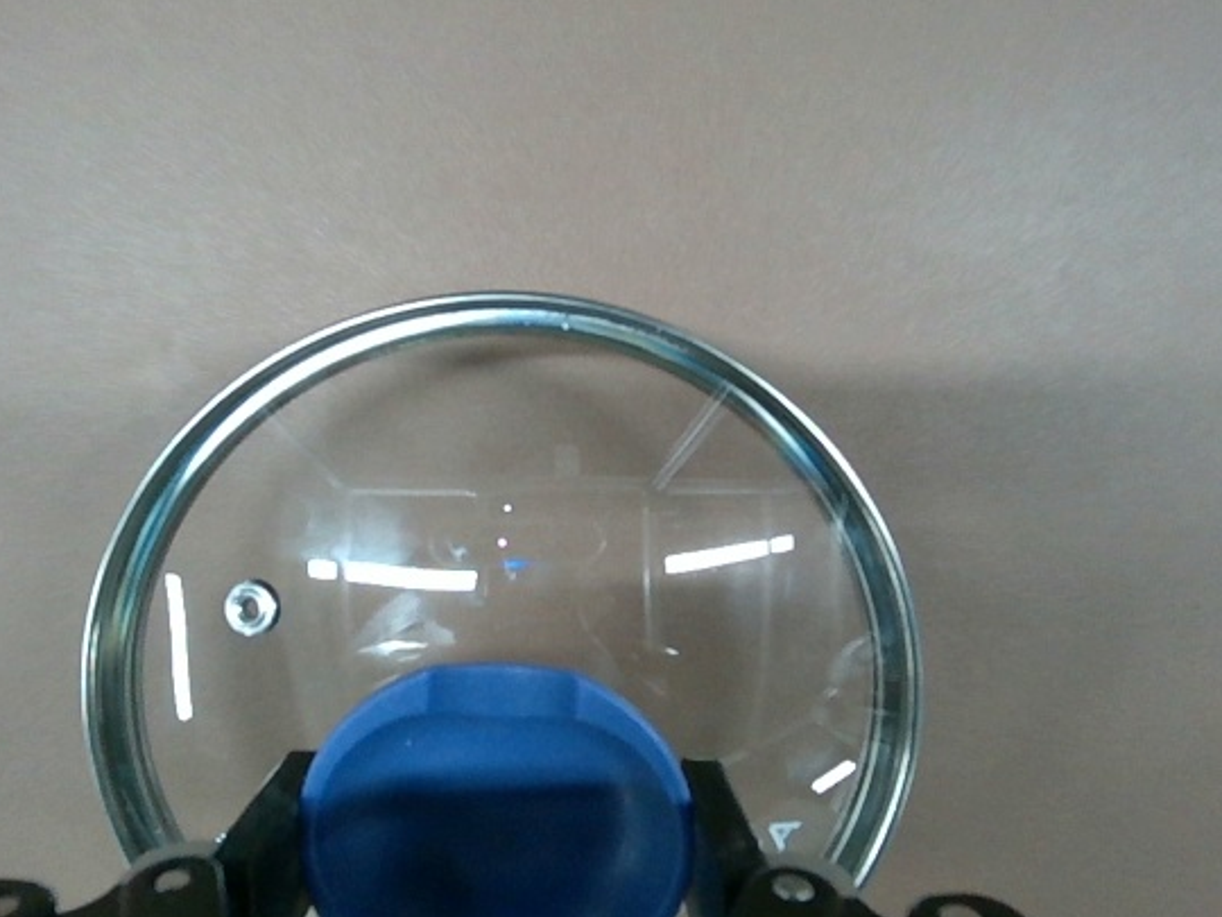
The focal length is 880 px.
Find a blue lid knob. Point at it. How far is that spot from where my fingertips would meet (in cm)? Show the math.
Where the fingertips would meet: at (504, 830), depth ≈ 16.4 cm
Blue lid knob: at (498, 811), depth ≈ 13.5 cm
Forward = object depth - fingertip depth = 13.5 - 16.4 = -2.9 cm
Right of the fingertips ≈ 0.1 cm
Down from the fingertips ≈ -1.4 cm
Straight-line distance = √(forward² + right² + down²) = √((-2.9)² + 0.1² + (-1.4)²) = 3.2 cm
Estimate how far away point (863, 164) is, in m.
0.211
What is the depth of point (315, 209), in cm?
21.0
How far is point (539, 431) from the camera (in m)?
0.219
